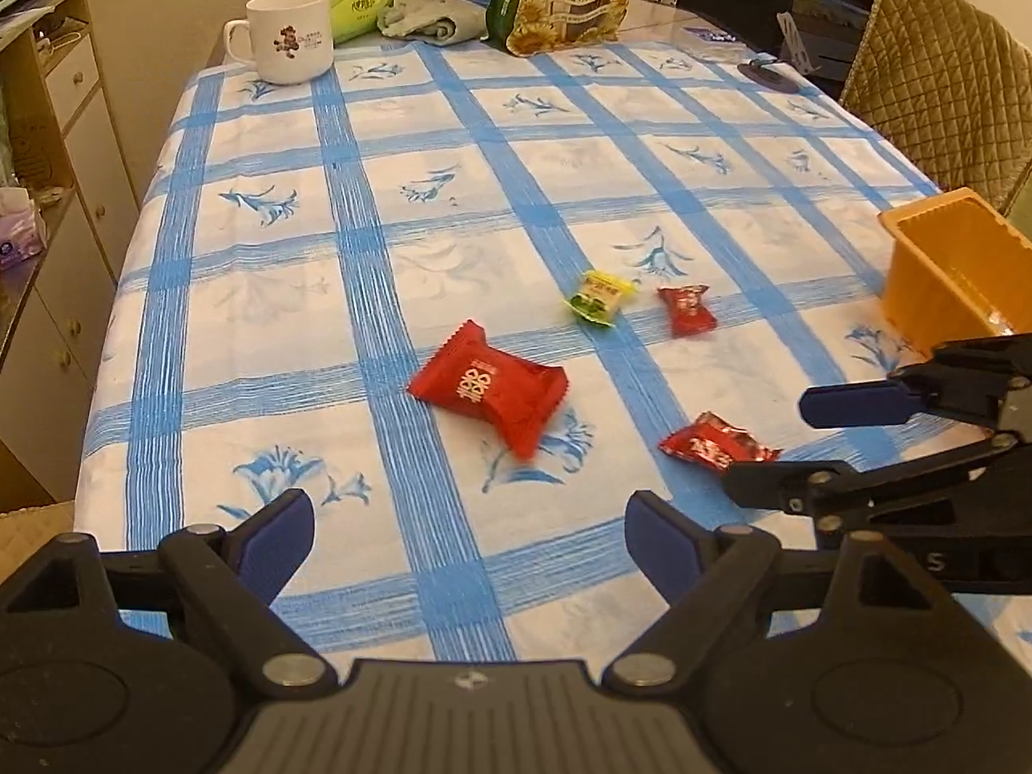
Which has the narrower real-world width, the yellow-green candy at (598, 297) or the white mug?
yellow-green candy
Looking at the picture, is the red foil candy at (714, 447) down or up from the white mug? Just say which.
down
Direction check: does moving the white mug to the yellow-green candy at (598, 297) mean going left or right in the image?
right
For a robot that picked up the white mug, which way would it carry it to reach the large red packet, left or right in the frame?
right
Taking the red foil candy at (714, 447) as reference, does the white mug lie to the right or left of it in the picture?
left
